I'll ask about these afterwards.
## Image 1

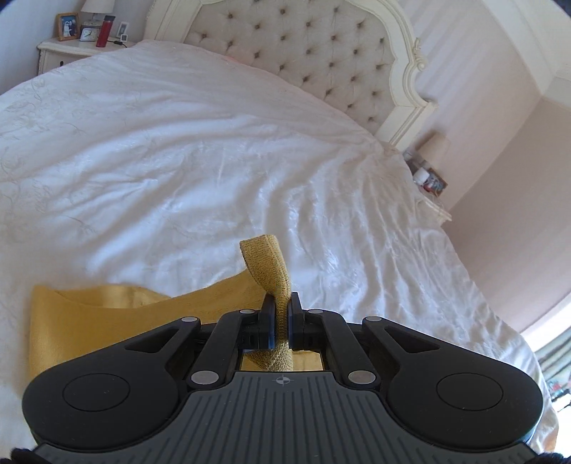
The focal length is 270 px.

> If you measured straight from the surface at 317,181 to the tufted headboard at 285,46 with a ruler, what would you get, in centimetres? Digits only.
100.5
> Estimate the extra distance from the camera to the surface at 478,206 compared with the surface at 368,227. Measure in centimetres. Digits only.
112.0
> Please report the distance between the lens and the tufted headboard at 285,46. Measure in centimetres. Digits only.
119.0
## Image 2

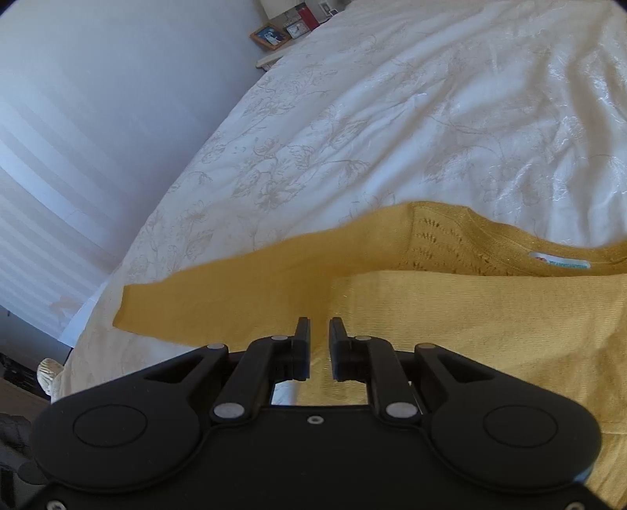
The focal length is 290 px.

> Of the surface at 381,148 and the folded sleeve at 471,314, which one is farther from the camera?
surface at 381,148
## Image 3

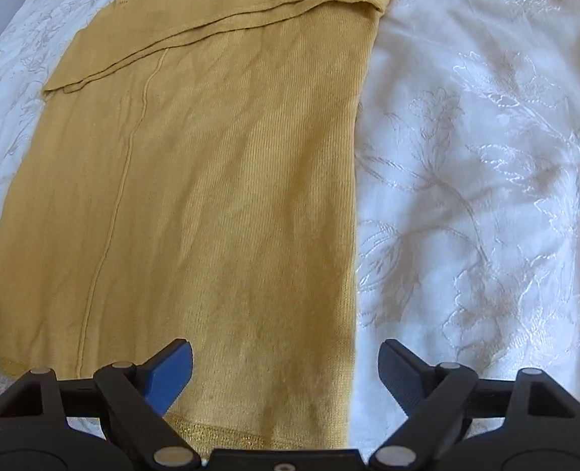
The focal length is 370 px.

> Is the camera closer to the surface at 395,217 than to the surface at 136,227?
yep
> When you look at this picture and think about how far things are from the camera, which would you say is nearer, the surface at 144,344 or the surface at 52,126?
surface at 144,344
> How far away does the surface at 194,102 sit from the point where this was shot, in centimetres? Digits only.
27.6
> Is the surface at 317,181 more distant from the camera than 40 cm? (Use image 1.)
yep
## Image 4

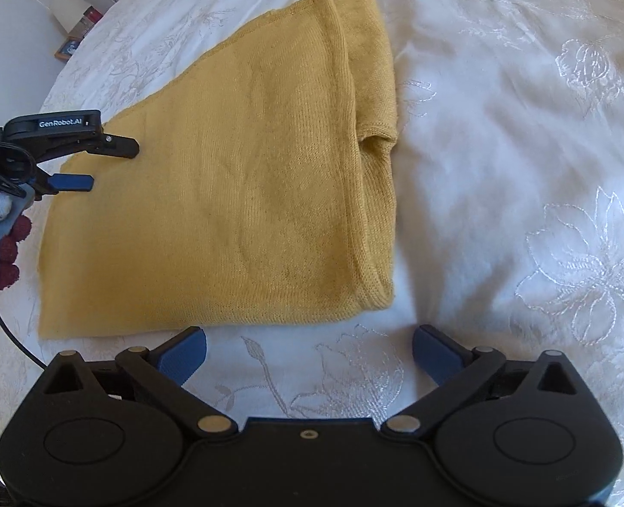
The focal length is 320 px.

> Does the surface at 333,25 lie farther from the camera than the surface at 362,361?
yep
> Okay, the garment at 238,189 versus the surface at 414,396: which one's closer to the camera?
surface at 414,396
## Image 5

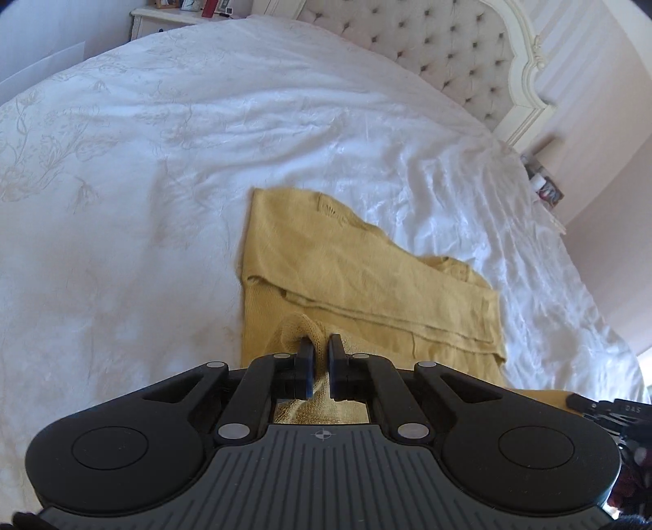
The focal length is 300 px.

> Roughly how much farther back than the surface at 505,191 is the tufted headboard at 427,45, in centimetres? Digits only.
26.5
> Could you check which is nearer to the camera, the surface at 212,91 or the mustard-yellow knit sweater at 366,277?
mustard-yellow knit sweater at 366,277
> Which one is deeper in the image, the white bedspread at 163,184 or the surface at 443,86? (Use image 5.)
surface at 443,86
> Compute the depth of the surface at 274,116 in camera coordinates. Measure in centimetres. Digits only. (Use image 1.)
88.2
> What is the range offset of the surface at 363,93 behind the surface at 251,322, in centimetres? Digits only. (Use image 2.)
12.5
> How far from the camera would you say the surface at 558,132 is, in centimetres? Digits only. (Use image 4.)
10.9
